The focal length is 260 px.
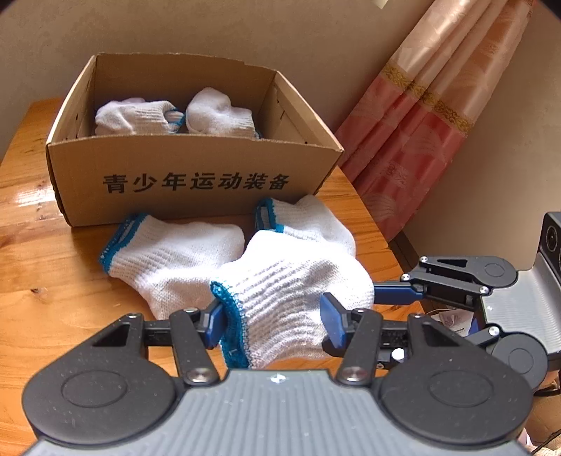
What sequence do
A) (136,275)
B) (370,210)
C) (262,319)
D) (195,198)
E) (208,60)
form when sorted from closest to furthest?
(262,319) → (136,275) → (195,198) → (208,60) → (370,210)

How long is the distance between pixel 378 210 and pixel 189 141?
3.267 ft

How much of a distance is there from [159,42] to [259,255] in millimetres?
587

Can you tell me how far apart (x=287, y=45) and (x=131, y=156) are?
61.1 centimetres

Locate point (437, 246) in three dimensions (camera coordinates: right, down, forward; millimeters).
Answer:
(835, 53, 1178)

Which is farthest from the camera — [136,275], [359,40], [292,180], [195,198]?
[359,40]

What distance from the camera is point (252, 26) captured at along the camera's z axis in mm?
488

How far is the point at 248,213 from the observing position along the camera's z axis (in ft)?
1.025

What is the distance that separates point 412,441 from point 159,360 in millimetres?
208

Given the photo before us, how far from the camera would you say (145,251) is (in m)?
0.198

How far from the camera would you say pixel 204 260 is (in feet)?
0.682

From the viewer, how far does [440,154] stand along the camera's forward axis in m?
0.822

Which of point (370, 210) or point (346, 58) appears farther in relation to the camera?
point (370, 210)

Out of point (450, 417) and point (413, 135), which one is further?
point (413, 135)

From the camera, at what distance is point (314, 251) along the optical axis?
0.163 metres

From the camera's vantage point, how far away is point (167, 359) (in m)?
0.190

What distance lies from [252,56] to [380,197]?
29.49 inches

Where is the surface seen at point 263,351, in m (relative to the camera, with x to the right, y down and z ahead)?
(-0.008, 0.063, 0.132)

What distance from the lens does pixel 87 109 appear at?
0.259m

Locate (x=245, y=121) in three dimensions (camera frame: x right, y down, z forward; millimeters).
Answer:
(-48, -172, 367)

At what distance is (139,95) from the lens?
31.3cm

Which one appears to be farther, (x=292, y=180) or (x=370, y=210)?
(x=370, y=210)

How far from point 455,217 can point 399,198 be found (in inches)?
14.67
